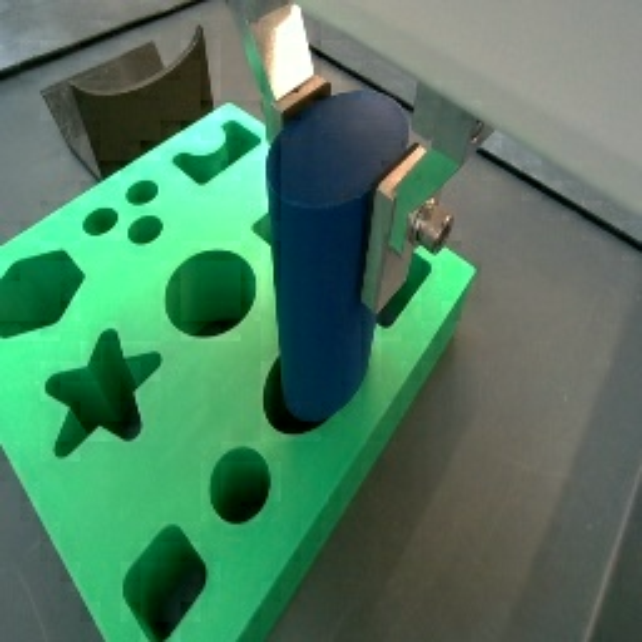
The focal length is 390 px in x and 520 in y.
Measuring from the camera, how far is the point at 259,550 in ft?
0.522

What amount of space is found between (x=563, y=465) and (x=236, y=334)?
20.1 cm

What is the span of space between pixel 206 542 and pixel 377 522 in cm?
9.7

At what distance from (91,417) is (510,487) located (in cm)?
24.2

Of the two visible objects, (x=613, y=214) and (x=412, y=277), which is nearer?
(x=412, y=277)

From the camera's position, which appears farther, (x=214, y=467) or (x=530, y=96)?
(x=214, y=467)

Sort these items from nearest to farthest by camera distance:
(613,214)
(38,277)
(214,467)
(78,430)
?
1. (214,467)
2. (78,430)
3. (38,277)
4. (613,214)

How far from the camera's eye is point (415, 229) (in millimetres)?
113

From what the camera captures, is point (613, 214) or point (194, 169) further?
point (613, 214)

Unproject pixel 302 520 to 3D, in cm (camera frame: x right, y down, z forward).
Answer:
(-0.5, 6.2, 16.5)

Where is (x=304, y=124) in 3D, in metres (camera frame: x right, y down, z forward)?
(-0.003, -0.051, 0.134)

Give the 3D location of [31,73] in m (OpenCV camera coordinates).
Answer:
(-0.328, -0.218, 0.453)

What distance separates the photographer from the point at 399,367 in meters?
0.205

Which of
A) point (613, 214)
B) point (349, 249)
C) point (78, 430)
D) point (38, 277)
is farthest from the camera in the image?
point (613, 214)

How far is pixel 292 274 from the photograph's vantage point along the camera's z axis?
136 mm

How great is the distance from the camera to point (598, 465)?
0.233 m

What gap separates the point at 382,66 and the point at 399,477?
38.9 cm

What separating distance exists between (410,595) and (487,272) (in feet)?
0.645

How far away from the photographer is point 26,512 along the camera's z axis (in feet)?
0.696

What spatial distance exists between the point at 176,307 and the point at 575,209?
0.344 m

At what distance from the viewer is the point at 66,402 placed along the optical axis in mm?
209

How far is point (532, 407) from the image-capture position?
25.1 cm

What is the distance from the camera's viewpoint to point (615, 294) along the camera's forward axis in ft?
0.988
